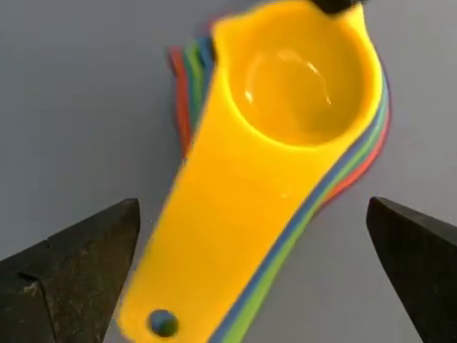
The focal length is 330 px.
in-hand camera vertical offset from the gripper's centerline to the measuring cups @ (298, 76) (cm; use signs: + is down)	-4.4
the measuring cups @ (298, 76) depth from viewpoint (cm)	11.0
